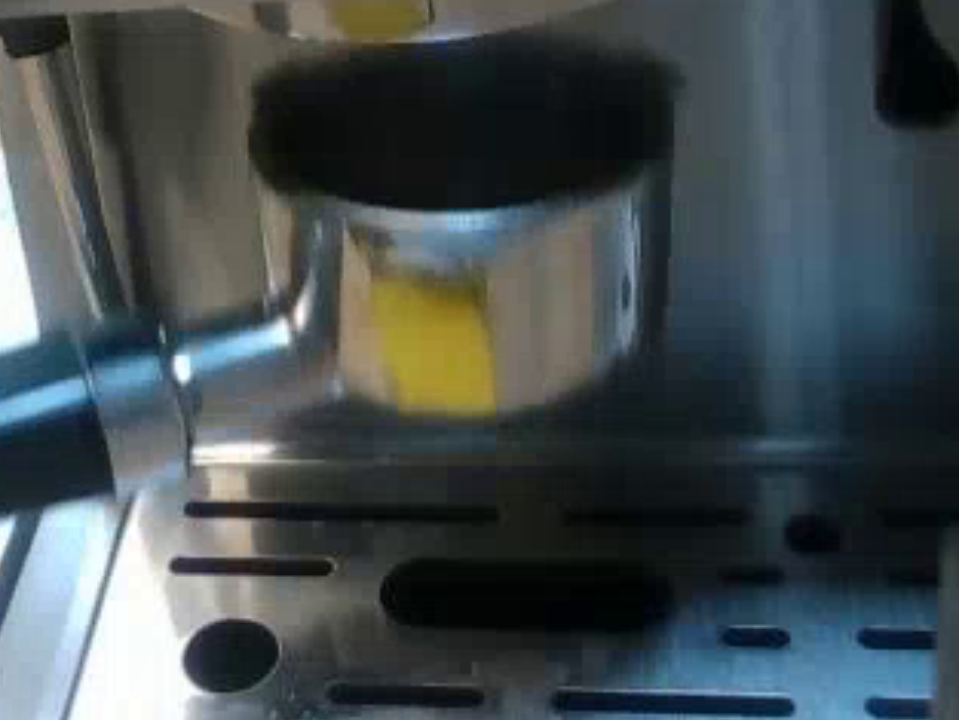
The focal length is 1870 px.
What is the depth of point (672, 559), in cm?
36.7
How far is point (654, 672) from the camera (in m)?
0.35
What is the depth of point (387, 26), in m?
0.23
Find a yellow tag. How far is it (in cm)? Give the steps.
Location: (430, 320)
Edges: (382, 351), (488, 335)
Size in pixels = sqrt((488 - 382)**2 + (351 - 335)**2) = 107 px
Physical size ~ 1.5 cm
Depth = focal length * physical size / size in pixels = 1870 * 1.5 / 107 = 26.2 cm
